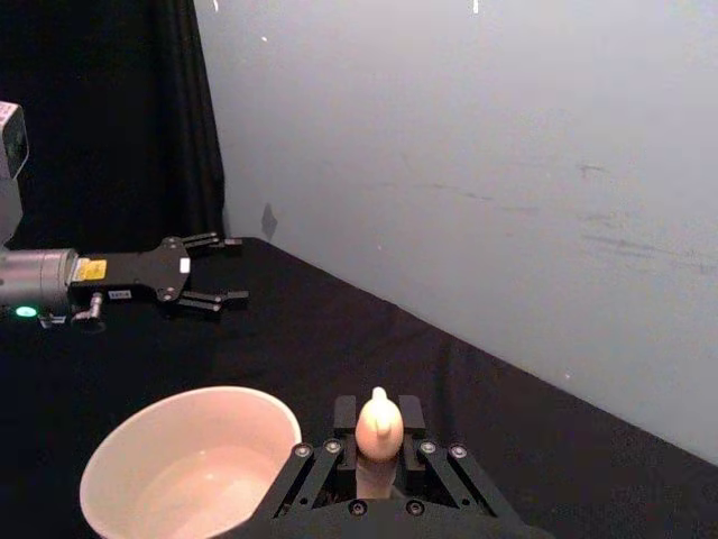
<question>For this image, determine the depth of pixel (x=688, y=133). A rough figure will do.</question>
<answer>Approximately 32 cm.</answer>
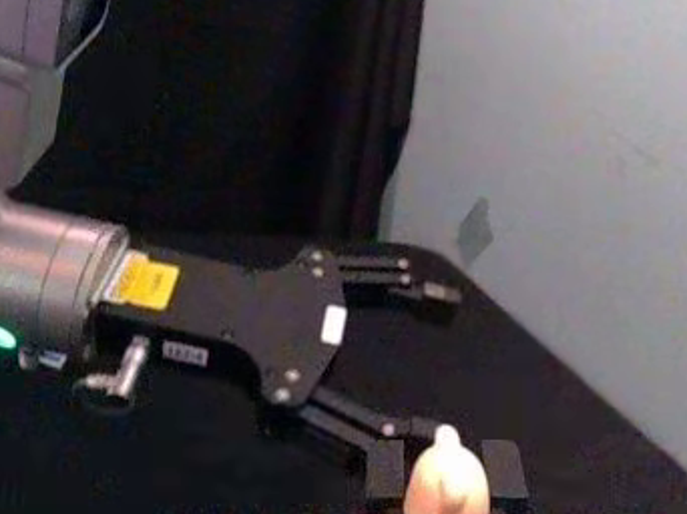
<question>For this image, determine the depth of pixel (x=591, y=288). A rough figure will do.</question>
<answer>Approximately 62 cm.</answer>
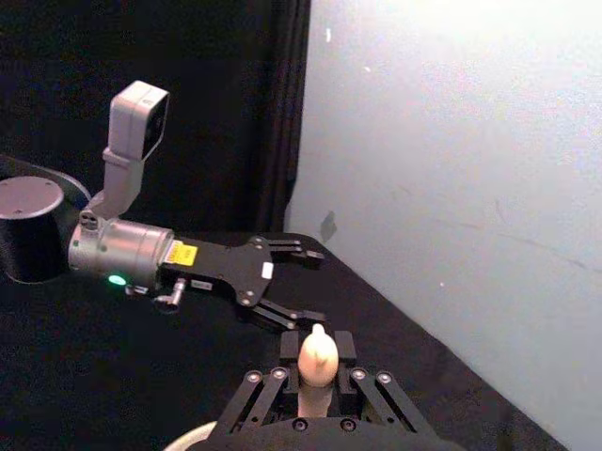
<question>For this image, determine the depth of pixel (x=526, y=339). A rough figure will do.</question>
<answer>Approximately 41 cm.</answer>
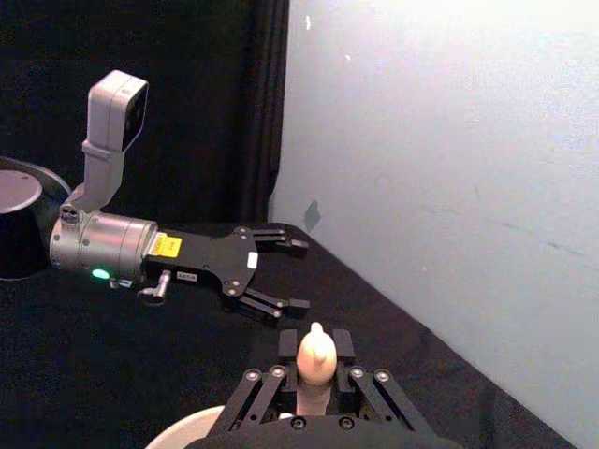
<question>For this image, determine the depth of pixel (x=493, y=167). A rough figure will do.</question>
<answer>Approximately 43 cm.</answer>
